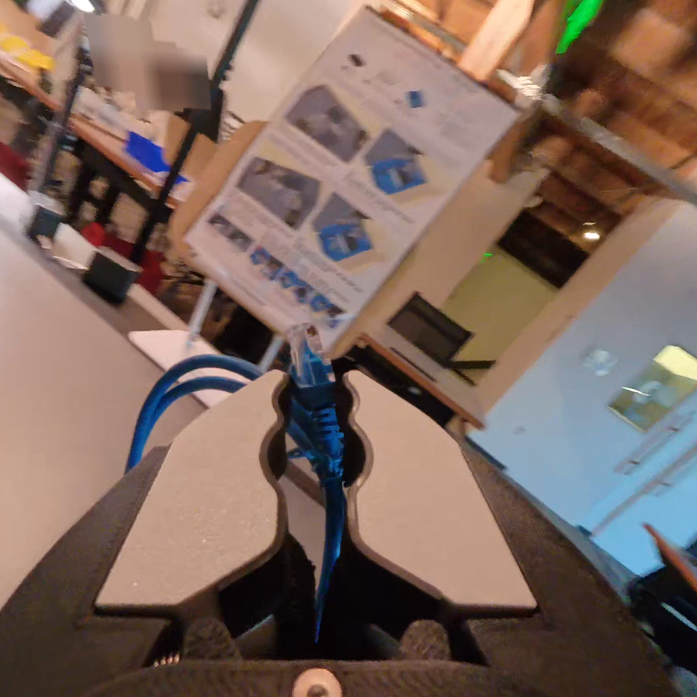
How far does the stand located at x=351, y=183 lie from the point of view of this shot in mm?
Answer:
654
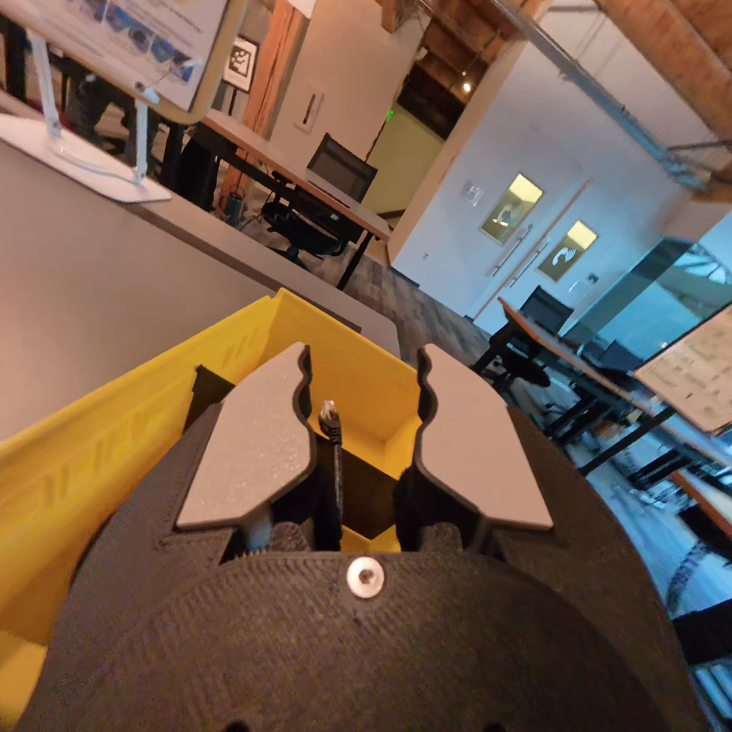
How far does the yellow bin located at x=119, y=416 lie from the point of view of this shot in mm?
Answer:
160
